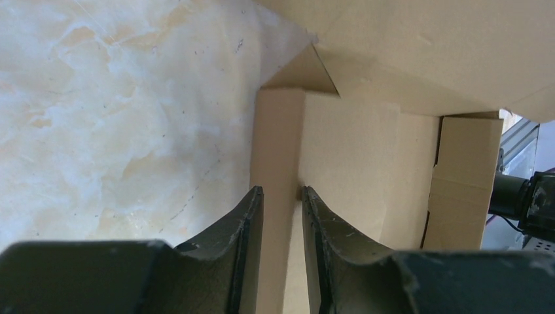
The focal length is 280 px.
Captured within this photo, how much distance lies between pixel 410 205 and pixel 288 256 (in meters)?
0.213

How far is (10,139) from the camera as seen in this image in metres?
0.128

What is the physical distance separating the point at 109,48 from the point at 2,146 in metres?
0.066

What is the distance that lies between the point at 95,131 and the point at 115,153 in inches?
0.59

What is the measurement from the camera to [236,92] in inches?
7.42

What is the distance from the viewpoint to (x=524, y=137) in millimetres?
556

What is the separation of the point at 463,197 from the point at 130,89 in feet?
1.097

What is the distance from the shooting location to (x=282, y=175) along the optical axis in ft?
0.538

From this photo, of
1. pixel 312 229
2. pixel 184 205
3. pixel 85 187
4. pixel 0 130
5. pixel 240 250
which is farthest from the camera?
pixel 184 205

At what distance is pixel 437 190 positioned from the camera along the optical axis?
0.327m

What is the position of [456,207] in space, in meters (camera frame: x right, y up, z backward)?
(0.196, -0.056, -0.315)

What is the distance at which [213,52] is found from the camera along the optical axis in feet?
0.572

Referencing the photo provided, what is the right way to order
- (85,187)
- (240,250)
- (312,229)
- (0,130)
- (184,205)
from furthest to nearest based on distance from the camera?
(184,205), (85,187), (0,130), (312,229), (240,250)

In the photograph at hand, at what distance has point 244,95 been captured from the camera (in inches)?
7.55

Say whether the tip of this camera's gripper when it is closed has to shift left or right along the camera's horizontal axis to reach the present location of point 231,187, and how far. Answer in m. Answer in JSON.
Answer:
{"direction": "left", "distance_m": 0.036}

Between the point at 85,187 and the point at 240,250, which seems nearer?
the point at 240,250

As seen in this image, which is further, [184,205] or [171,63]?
[184,205]

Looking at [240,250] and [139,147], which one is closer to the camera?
[240,250]

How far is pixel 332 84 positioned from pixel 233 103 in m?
0.085

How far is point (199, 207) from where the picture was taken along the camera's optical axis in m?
0.189

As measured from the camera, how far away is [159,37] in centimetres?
15.5

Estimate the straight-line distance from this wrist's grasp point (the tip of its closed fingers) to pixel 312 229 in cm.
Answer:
4.6

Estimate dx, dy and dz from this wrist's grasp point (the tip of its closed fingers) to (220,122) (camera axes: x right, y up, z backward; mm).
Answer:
(-40, 42, -37)

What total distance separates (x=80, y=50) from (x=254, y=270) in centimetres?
13.3

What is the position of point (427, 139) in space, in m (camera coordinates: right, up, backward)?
(0.161, 0.020, -0.310)

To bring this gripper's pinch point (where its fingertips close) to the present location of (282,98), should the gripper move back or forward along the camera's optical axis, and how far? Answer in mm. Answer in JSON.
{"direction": "forward", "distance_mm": 21}

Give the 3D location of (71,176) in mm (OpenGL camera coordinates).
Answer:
(-109, -10, -144)
